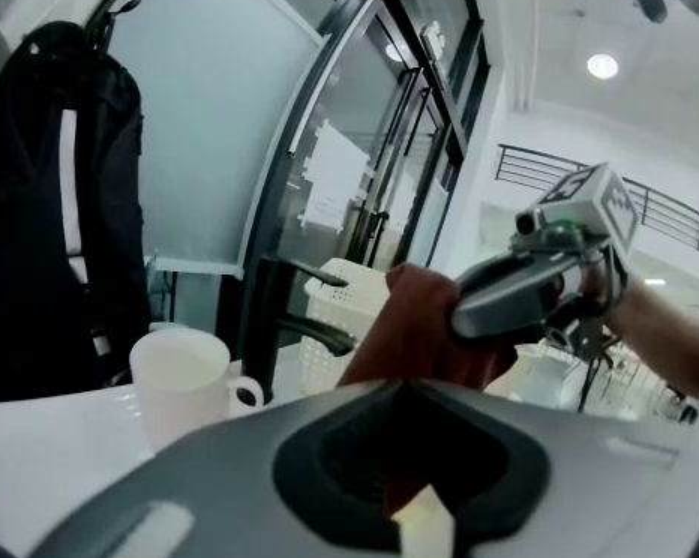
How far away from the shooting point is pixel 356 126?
1197 mm

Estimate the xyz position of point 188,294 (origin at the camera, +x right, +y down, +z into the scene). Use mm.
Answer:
(-739, 76, 964)

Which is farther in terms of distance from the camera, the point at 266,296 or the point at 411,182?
the point at 411,182

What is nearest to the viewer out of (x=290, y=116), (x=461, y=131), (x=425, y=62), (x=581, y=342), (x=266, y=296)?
(x=581, y=342)

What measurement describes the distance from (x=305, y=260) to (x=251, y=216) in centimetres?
43.1

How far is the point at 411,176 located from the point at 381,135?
0.55m

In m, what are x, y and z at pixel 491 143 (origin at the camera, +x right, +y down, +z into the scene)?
(1.945, -1.956, 2.482)

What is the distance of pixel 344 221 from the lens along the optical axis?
4.811 feet

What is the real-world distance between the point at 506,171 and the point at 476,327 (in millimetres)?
4061

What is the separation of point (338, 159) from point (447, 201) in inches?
75.59

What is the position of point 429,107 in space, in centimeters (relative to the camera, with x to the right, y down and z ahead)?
(65.2, -153.2, 160.2)

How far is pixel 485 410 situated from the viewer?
6.4cm

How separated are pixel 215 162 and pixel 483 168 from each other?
10.150 feet

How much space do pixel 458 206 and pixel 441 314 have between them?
2.88 metres

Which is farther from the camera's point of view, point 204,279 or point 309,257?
point 309,257

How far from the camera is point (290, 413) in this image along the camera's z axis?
0.07m

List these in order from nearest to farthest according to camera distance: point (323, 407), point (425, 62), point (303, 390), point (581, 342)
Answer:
point (323, 407), point (581, 342), point (303, 390), point (425, 62)

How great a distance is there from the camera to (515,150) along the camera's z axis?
275.2cm

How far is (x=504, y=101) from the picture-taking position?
245.1 centimetres

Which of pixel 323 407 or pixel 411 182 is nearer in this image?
pixel 323 407

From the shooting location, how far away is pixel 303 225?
4.053ft

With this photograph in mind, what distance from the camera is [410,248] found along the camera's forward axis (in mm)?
2191

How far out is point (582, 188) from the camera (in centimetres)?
10.7
